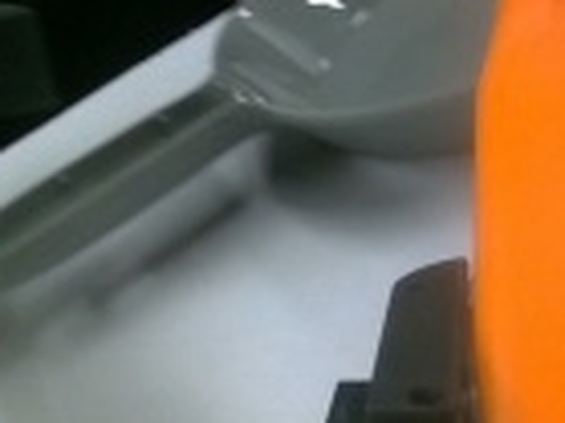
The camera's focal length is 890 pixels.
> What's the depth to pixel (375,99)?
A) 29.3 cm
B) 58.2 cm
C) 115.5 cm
A) 29.3 cm
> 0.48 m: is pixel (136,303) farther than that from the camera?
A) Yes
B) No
B) No
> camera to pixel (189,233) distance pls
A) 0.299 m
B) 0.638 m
A) 0.299 m
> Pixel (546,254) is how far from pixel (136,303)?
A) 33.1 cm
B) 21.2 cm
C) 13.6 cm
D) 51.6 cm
B) 21.2 cm
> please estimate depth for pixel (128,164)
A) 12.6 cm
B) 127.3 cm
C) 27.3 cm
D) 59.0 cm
C) 27.3 cm
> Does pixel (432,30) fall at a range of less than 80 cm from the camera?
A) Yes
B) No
A) Yes
